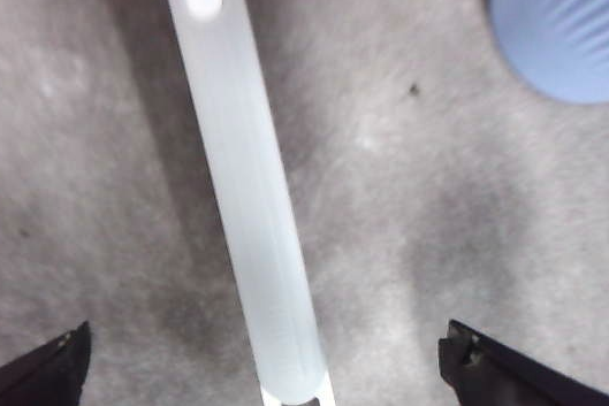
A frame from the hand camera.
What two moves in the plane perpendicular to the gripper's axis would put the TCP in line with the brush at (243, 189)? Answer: 0.2 inches to the left and 1.4 inches up.
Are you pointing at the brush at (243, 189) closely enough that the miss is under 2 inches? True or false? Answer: True.
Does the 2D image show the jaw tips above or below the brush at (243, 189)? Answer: Below.
